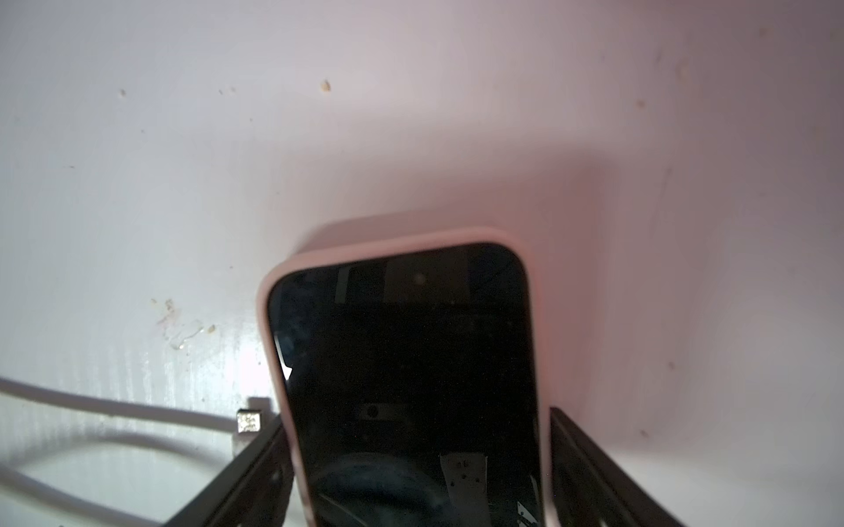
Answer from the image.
> Give the lateral move that would center the gripper on the phone at pixel (397, 330).
left 0.6 centimeters
> Which way, up or down in its own camera frame, should the end effector shift to point directly at the phone at pixel (397, 330)?
up
